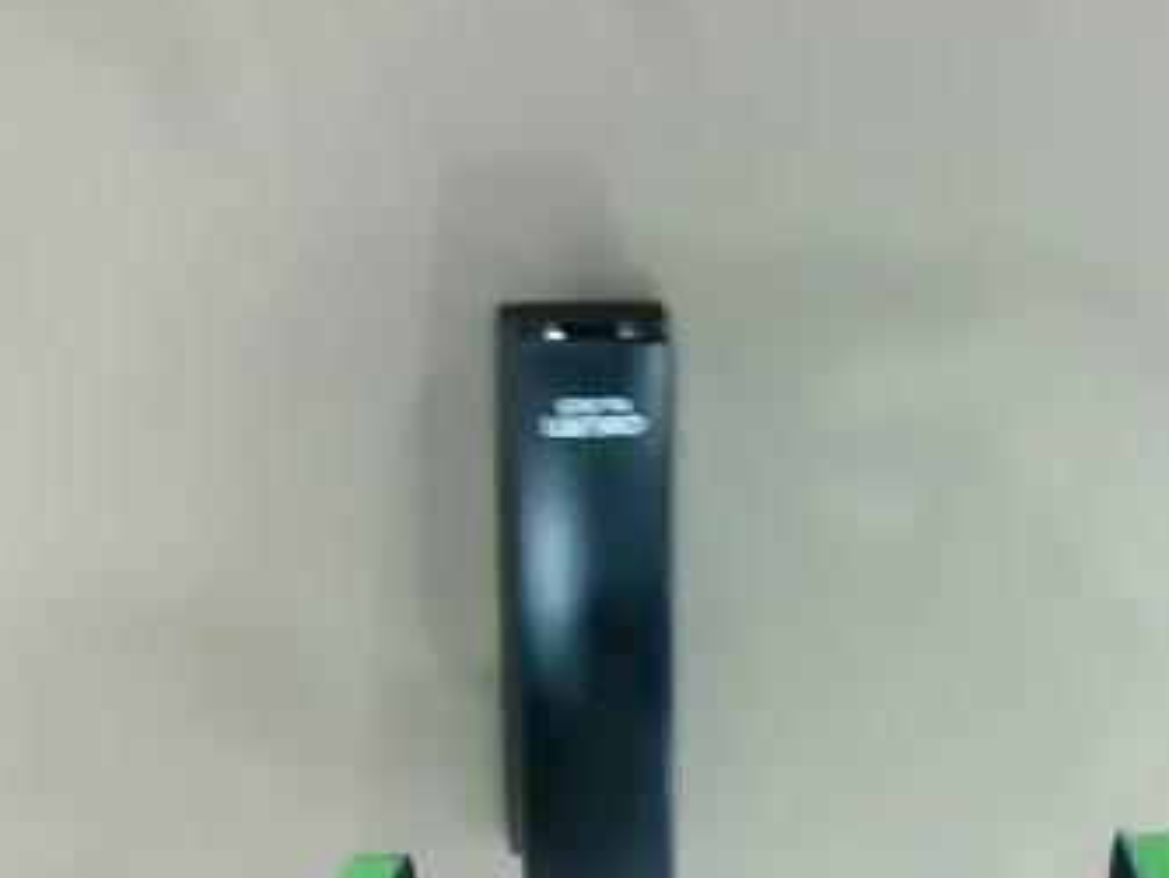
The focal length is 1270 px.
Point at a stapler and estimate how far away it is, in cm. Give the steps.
Pixel: (589, 662)
Endpoints: (502, 631), (670, 631)
Apparent size = 670 − 502 = 168 px
Physical size ≈ 2.9 cm
Depth = focal length × physical size / apparent size = 1270 × 2.9 / 168 = 21.9 cm
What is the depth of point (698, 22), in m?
0.225
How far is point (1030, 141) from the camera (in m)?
0.243
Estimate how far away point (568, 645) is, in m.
0.212
